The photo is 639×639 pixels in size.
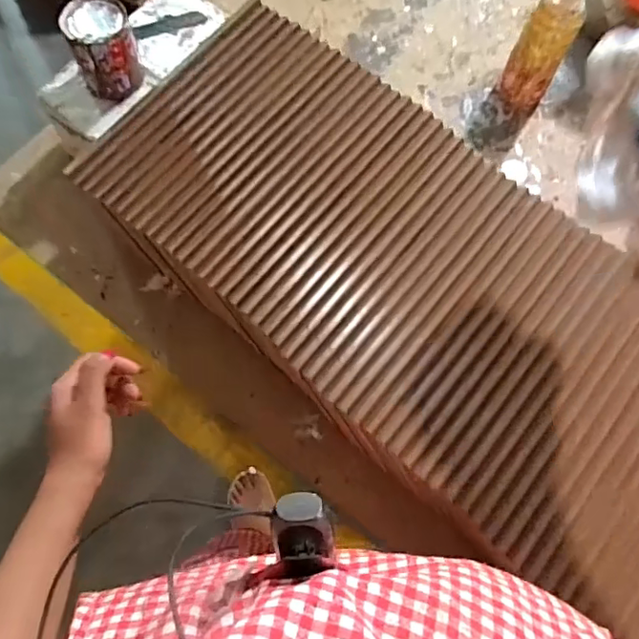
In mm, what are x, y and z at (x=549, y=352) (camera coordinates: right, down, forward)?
(209, 30, 510)

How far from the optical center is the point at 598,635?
252 millimetres

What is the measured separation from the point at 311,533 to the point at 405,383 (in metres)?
0.286

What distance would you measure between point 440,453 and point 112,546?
1388 millimetres

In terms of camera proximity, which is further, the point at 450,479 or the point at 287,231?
the point at 287,231

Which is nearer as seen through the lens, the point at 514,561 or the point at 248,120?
the point at 514,561

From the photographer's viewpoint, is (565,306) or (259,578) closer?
(259,578)

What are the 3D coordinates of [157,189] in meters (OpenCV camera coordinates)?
(-0.164, -0.131, 0.562)

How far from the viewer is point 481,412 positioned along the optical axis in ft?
1.619

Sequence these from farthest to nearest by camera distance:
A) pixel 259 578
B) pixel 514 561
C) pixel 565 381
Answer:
pixel 565 381, pixel 514 561, pixel 259 578

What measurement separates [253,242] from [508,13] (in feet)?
1.771

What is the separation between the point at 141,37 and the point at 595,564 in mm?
696

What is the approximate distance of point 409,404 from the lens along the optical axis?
495 millimetres

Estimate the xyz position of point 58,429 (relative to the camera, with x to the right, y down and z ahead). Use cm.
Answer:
(-20.6, 8.7, 43.6)

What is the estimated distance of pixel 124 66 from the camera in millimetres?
578

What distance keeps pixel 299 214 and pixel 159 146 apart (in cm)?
16.4

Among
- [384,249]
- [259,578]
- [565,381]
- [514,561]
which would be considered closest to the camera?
[259,578]

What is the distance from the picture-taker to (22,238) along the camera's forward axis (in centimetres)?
66.2

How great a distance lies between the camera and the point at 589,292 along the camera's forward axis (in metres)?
0.532

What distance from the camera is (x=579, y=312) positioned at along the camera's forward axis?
20.58 inches

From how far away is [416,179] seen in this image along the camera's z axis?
1.903ft

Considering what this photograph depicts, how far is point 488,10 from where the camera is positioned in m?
0.794

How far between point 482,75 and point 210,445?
3.390 feet
